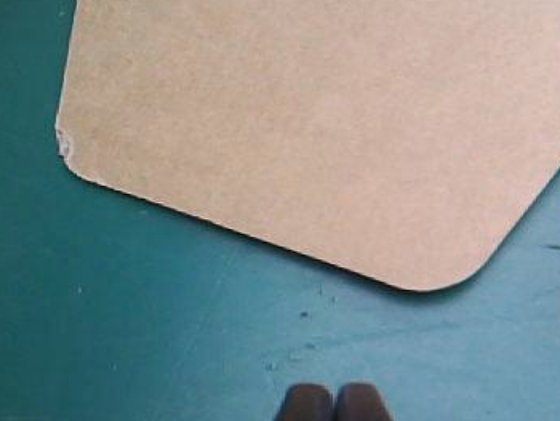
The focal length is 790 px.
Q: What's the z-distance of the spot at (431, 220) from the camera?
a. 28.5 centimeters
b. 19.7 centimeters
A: b. 19.7 centimeters
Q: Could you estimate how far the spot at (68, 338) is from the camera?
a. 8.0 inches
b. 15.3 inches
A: a. 8.0 inches
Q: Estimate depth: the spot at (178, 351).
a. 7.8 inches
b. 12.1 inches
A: a. 7.8 inches
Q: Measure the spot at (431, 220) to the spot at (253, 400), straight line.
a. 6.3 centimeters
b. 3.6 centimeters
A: a. 6.3 centimeters
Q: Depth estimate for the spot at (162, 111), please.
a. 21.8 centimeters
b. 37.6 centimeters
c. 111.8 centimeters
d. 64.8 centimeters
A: a. 21.8 centimeters
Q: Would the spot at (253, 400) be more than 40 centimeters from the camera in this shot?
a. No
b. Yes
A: a. No
